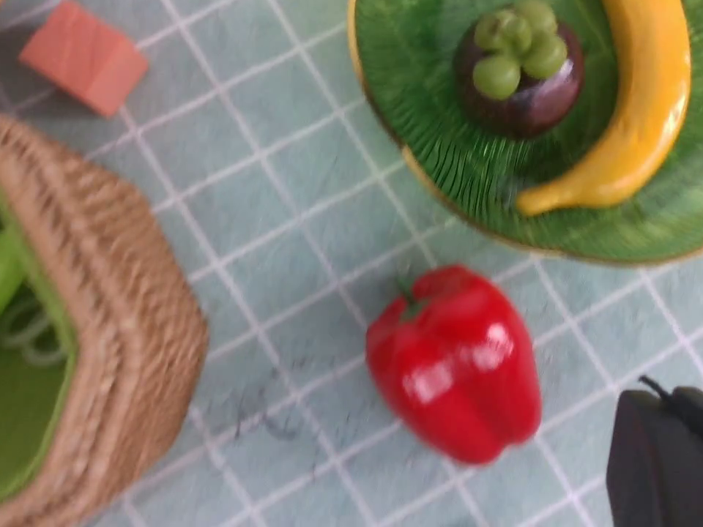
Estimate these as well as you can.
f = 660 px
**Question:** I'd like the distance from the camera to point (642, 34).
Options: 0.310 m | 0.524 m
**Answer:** 0.310 m

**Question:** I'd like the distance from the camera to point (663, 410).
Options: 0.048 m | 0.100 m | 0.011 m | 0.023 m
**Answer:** 0.100 m

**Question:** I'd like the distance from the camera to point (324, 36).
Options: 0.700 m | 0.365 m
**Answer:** 0.365 m

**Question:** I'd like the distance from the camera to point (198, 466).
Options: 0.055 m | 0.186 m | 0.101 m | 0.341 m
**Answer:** 0.341 m

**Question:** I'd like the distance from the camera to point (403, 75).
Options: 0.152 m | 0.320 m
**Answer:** 0.320 m

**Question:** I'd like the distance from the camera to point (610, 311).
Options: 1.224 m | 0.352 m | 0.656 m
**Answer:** 0.352 m

